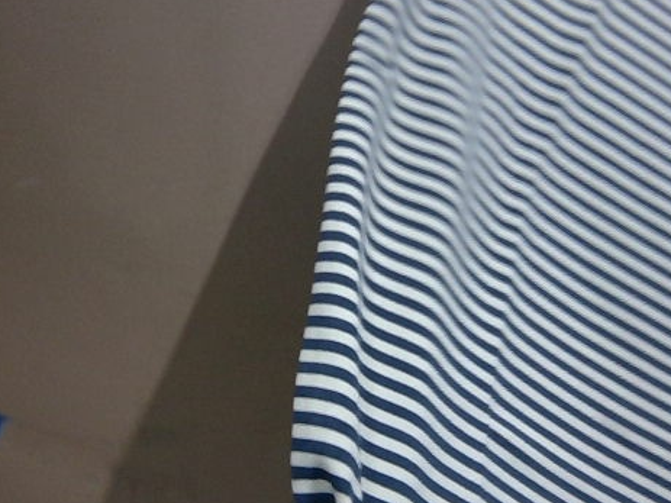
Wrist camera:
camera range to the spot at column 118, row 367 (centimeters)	22.0
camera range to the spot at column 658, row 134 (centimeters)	26.4
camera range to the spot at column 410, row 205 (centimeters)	22.6
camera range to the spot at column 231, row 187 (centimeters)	22.9
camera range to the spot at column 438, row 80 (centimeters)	23.8
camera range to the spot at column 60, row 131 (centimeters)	21.8
